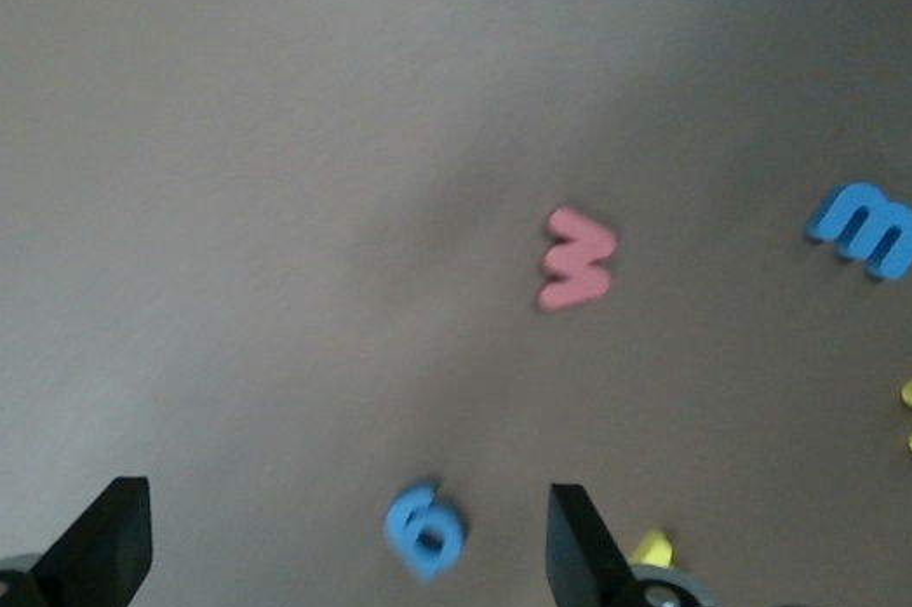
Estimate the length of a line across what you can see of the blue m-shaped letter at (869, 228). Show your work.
True size: about 2.5 cm
Edge pixels: (851, 259), (888, 198)
Size in pixels = sqrt((888 - 851)^2 + (259 - 198)^2) = 71 px
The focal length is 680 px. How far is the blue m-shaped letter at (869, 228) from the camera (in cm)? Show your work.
Distance from the camera = focal length * true size / size in pixels = 680 * 2.5 / 71 = 23.9 cm
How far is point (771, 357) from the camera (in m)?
0.26
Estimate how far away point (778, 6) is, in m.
0.24
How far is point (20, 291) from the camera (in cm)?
25.7
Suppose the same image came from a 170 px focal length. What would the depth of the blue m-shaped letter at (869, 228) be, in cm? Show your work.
Distance from the camera = focal length * true size / size in pixels = 170 * 2.5 / 71 = 6.0 cm
